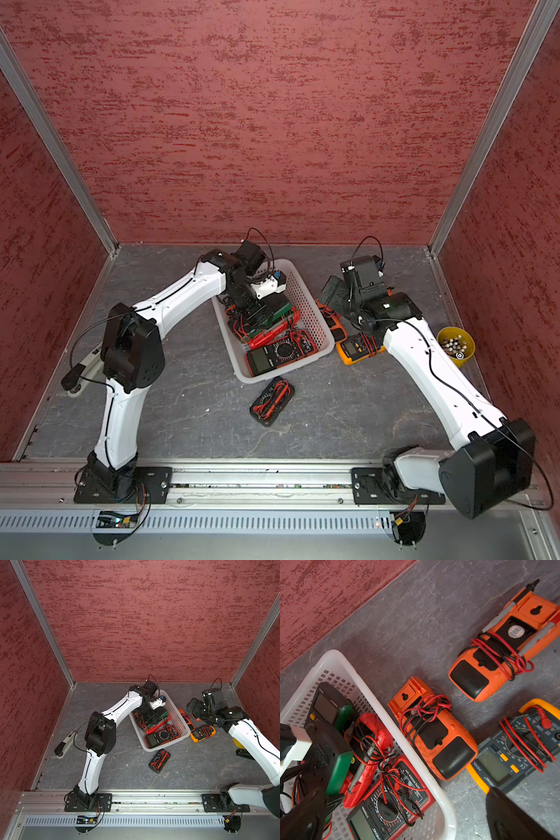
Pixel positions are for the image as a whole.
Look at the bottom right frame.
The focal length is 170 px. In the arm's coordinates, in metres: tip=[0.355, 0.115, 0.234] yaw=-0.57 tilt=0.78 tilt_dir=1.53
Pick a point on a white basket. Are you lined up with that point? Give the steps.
White basket: at (440, 804)
Where the gripper would land, going straight down: (455, 762)
Gap right in the image ≈ -0.009 m
Gap up in the image ≈ -0.039 m
Image right, in the arm's axes = (cos(yaw), sin(yaw)) = (cos(-0.57), sin(-0.57)) = (0.842, -0.540)
Image up, in the arm's axes = (-sin(yaw), cos(yaw)) = (0.540, 0.842)
Move = gap right × image right + gap up × image up = -0.009 × (0.842, -0.540) + (-0.039) × (0.540, 0.842) = (-0.029, -0.028) m
Goal = tip + move = (0.355, 0.115) + (-0.029, -0.028) = (0.326, 0.087) m
Distance to move = √((-0.029)² + (-0.028)²) = 0.040 m
Lined up (within 0.02 m)? 0.040 ≥ 0.02, so no
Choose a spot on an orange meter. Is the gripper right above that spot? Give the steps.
Orange meter: at (435, 735)
Where the gripper would land, going straight down: (455, 762)
Gap right in the image ≈ -0.028 m
Gap up in the image ≈ 0.035 m
Image right, in the arm's axes = (cos(yaw), sin(yaw)) = (cos(-0.57), sin(-0.57)) = (0.842, -0.540)
Image up, in the arm's axes = (-sin(yaw), cos(yaw)) = (0.540, 0.842)
Move = gap right × image right + gap up × image up = -0.028 × (0.842, -0.540) + 0.035 × (0.540, 0.842) = (-0.005, 0.045) m
Goal = tip + move = (0.355, 0.115) + (-0.005, 0.045) = (0.350, 0.160) m
Distance to move = √((-0.005)² + 0.045²) = 0.045 m
Lined up (within 0.02 m)? 0.045 ≥ 0.02, so no
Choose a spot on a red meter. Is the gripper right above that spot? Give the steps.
Red meter: at (387, 810)
Where the gripper would land, going straight down: (455, 762)
Gap right in the image ≈ -0.117 m
Gap up in the image ≈ -0.079 m
Image right, in the arm's axes = (cos(yaw), sin(yaw)) = (cos(-0.57), sin(-0.57)) = (0.842, -0.540)
Image up, in the arm's axes = (-sin(yaw), cos(yaw)) = (0.540, 0.842)
Move = gap right × image right + gap up × image up = -0.117 × (0.842, -0.540) + (-0.079) × (0.540, 0.842) = (-0.141, -0.003) m
Goal = tip + move = (0.355, 0.115) + (-0.141, -0.003) = (0.214, 0.112) m
Distance to move = √((-0.141)² + (-0.003)²) = 0.141 m
Lined up (within 0.02 m)? 0.141 ≥ 0.02, so no
